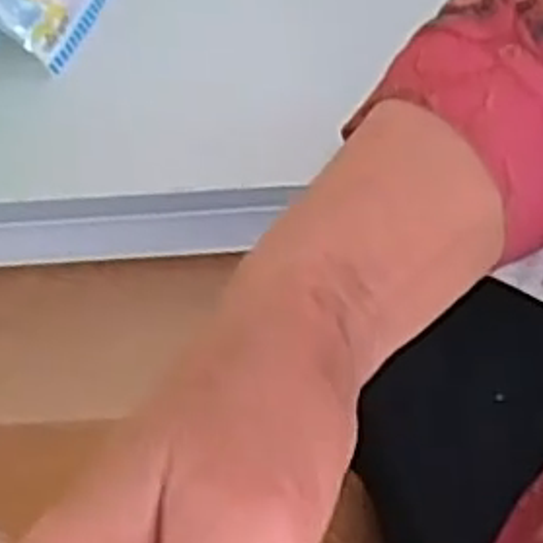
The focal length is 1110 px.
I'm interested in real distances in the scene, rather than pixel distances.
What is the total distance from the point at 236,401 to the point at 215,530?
0.103 feet

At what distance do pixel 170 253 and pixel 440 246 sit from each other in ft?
0.755

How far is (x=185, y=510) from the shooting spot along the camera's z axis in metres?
0.202

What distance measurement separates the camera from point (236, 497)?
7.96 inches

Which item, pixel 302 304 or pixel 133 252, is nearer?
pixel 302 304

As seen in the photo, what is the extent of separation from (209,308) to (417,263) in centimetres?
22.8

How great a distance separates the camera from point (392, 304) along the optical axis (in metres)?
0.272

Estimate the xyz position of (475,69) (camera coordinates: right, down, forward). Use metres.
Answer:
(0.056, -0.056, 0.310)

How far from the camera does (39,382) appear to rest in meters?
0.493

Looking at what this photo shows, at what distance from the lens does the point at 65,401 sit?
1.613ft

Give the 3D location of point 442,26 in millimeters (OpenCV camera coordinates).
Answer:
(49, -71, 325)

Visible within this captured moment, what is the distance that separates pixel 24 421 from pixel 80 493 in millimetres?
290

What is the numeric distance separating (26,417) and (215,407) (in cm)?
28.7

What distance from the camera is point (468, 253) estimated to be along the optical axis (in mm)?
302

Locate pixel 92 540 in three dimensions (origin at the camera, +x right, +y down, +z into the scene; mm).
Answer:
(-33, 50, 205)

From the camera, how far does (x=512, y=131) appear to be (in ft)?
1.006

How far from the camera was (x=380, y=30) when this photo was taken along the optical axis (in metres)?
1.503

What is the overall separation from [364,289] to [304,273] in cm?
2.1

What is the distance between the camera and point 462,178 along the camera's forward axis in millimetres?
297
